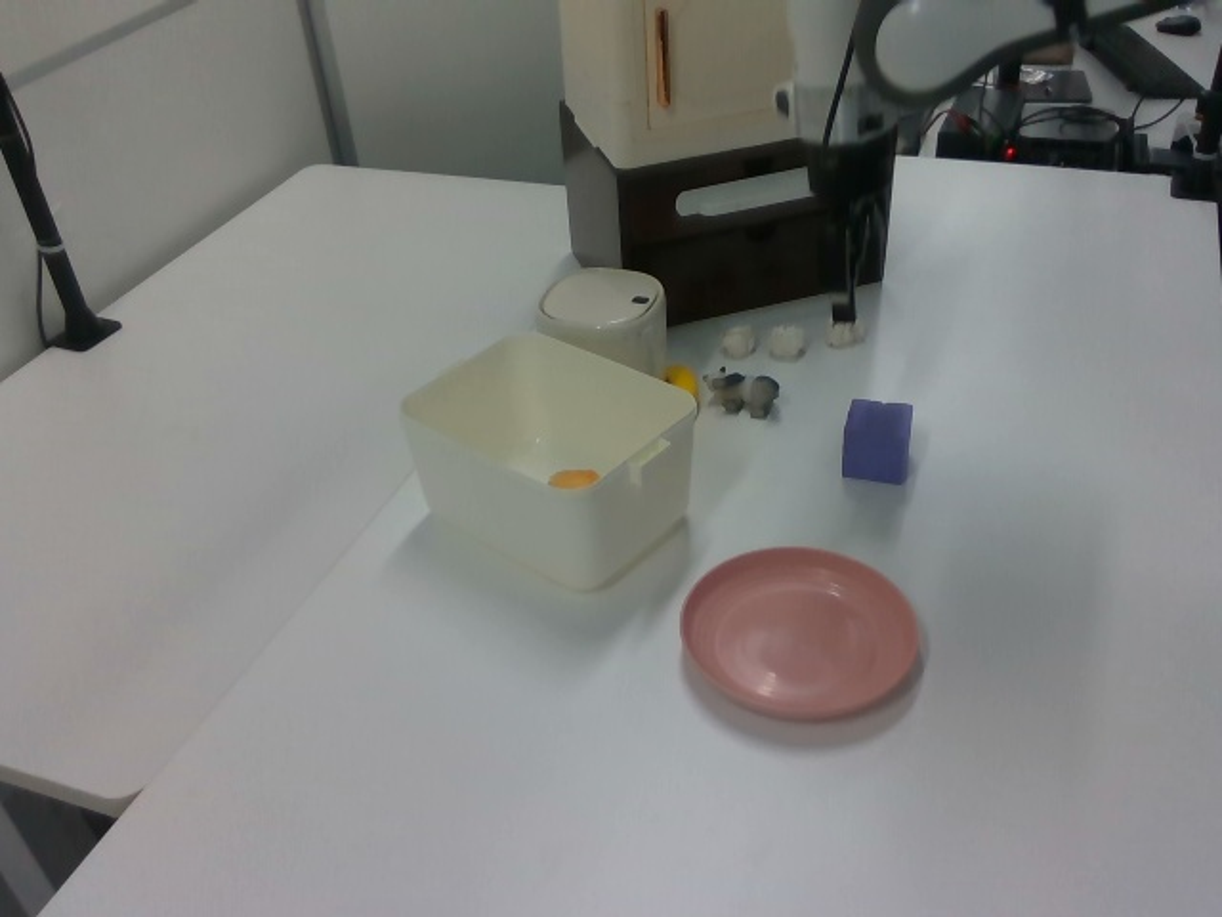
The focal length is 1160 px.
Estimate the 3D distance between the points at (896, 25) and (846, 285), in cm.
25.1
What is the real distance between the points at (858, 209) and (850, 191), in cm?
2.6
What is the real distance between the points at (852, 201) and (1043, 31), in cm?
23.8
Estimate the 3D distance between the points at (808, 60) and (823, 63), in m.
0.015
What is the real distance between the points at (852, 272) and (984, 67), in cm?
24.2
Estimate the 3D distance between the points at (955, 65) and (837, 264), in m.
0.223
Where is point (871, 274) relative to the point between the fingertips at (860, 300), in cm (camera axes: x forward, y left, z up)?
2.8, -1.7, 3.0
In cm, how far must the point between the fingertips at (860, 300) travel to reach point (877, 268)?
4.6
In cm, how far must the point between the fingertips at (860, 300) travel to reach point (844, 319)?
5.7
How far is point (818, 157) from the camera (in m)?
1.021
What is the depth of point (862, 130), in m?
0.985
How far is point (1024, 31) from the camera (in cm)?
82.2
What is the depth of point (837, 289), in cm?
104.0
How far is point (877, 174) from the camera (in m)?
1.016
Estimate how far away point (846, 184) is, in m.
1.019
